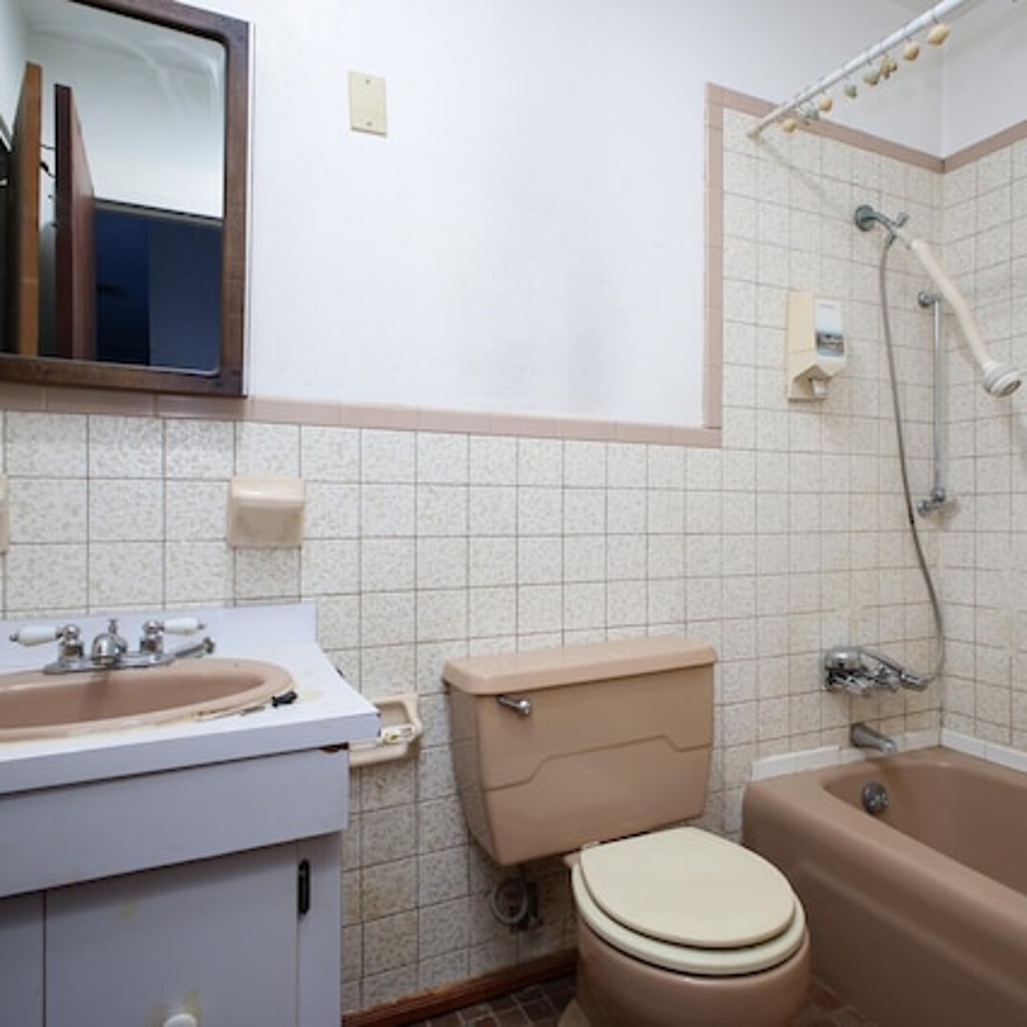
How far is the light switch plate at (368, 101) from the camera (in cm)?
135.2
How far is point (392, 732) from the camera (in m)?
1.334
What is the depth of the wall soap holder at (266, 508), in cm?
124.2
